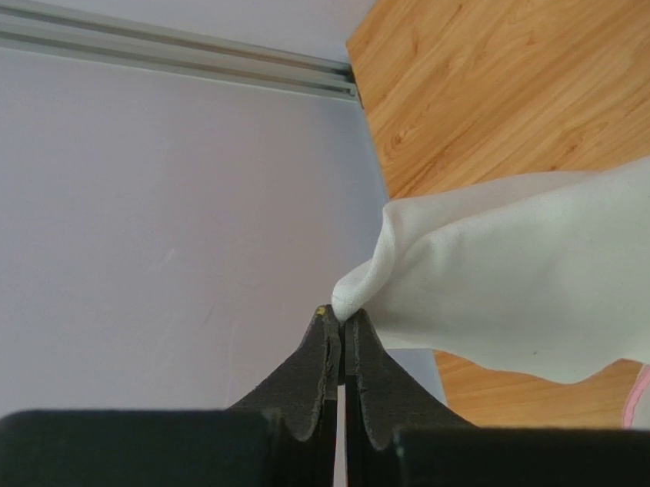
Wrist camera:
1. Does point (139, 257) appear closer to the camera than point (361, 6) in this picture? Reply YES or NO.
YES
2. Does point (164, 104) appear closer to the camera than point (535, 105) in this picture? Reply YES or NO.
NO
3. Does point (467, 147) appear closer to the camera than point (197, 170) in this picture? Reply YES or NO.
YES
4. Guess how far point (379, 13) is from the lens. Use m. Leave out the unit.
0.519
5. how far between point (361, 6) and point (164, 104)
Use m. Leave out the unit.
0.227
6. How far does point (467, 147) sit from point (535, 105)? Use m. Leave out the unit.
0.071
